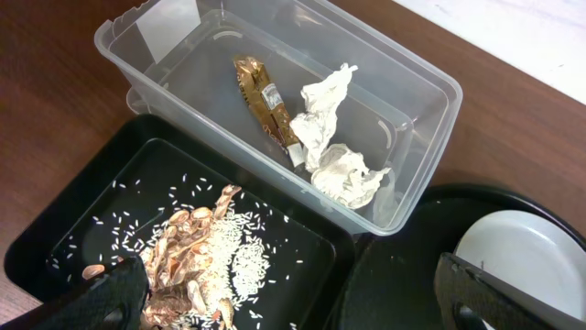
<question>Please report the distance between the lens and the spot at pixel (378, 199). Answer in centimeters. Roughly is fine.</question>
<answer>34 cm</answer>
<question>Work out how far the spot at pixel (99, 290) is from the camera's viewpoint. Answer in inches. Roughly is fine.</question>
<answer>3 in</answer>
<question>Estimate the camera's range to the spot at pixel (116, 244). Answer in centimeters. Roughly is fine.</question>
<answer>30 cm</answer>
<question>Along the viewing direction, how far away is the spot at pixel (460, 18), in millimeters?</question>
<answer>457 mm</answer>
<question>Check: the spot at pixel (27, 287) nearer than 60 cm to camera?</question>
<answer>yes</answer>
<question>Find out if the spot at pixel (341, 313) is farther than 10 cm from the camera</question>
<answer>yes</answer>
